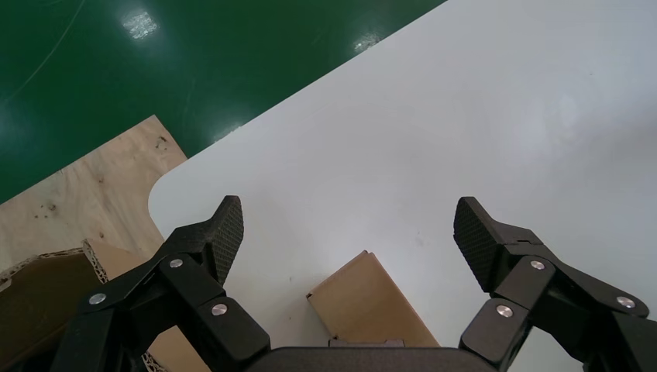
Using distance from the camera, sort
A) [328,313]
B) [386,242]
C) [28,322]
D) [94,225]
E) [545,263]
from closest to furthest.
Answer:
[545,263] → [328,313] → [28,322] → [386,242] → [94,225]

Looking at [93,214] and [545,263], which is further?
[93,214]

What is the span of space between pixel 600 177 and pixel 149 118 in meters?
1.251

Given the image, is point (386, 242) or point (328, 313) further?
point (386, 242)

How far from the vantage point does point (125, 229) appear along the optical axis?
1.070 m

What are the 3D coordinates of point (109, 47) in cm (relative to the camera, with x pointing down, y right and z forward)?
(-52.3, -80.6, 122.5)

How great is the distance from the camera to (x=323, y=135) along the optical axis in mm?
511

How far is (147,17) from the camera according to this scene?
1.270 m

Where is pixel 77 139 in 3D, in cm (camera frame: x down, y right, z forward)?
(-17.1, -85.9, 113.8)

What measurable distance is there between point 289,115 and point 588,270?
500mm

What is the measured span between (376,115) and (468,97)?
157 mm

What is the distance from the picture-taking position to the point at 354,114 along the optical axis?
0.522 meters

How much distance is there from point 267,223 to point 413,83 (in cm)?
31.9

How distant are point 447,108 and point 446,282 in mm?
268

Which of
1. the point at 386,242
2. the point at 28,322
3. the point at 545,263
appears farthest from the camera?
the point at 386,242

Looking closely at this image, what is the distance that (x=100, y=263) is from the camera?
9.81 inches

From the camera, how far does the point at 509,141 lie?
530 millimetres

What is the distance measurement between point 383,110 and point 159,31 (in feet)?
3.717

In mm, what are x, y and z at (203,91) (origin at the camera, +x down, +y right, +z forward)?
(-361, -458, 1222)

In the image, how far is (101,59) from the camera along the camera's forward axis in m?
1.212

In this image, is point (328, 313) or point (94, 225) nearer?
point (328, 313)

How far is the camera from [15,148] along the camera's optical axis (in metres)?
1.116

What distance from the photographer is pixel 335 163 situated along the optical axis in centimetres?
50.2
